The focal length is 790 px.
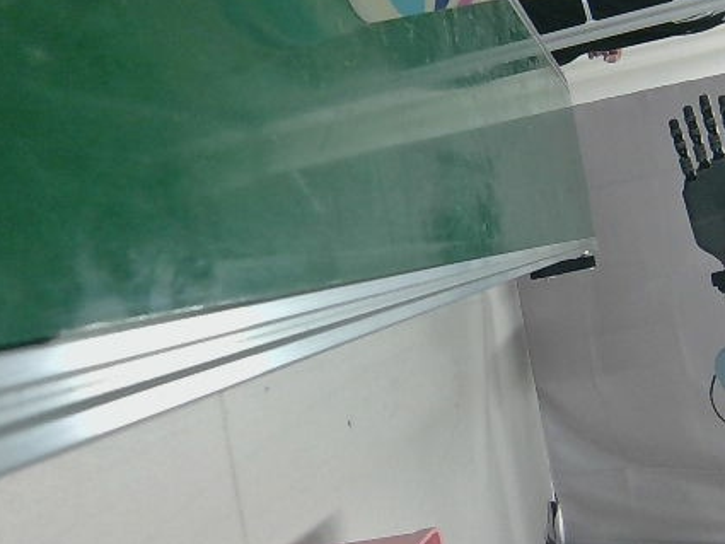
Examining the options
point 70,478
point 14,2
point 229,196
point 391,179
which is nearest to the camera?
point 14,2

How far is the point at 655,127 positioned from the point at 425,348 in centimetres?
80.8

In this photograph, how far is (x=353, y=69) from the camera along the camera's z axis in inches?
12.00

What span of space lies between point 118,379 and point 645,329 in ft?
4.96

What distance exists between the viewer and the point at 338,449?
27.97 inches

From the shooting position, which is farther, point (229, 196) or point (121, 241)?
point (229, 196)

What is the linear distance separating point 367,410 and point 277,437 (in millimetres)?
186

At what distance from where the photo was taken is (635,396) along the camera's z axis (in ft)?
5.09

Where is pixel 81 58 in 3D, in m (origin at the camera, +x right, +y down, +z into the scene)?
(-0.055, -0.041, 0.155)

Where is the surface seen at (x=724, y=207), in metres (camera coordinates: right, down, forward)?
(0.552, -0.099, 1.173)

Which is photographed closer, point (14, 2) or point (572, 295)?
point (14, 2)

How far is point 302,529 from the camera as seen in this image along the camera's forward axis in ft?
2.06

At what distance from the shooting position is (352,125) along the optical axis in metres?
0.29

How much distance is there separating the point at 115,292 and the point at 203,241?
3.5cm

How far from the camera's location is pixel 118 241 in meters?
0.16

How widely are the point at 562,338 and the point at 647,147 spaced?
418 millimetres

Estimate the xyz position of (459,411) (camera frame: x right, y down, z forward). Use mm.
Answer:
(133, 192, 1079)

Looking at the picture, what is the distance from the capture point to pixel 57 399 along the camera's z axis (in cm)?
13.9

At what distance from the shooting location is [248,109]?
0.22 metres

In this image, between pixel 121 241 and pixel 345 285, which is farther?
pixel 345 285

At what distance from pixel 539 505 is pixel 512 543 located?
26.5 cm

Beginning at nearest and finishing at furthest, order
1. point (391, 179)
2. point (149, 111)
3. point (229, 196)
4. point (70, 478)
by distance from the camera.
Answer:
point (149, 111) < point (229, 196) < point (391, 179) < point (70, 478)

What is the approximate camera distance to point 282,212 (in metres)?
0.23
